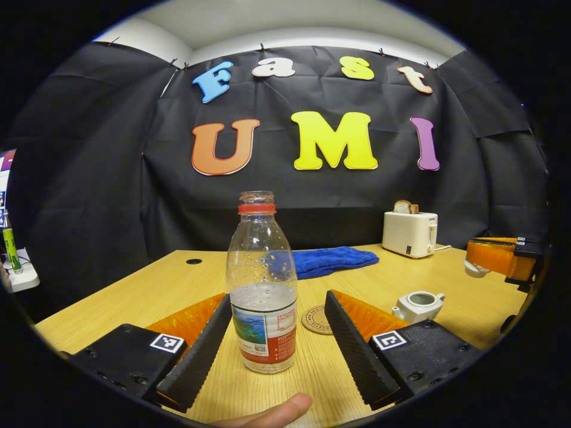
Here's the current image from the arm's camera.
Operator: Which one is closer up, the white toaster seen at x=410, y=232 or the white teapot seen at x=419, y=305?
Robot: That would be the white teapot.
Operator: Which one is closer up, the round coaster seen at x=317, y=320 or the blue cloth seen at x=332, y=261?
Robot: That would be the round coaster.
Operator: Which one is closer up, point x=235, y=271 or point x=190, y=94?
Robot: That would be point x=235, y=271.
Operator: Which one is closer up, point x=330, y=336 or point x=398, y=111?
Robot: That would be point x=330, y=336.
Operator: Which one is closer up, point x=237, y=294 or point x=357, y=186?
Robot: That would be point x=237, y=294.
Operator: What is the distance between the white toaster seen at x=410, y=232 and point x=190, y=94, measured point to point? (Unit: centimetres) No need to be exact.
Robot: They're about 115 centimeters apart.
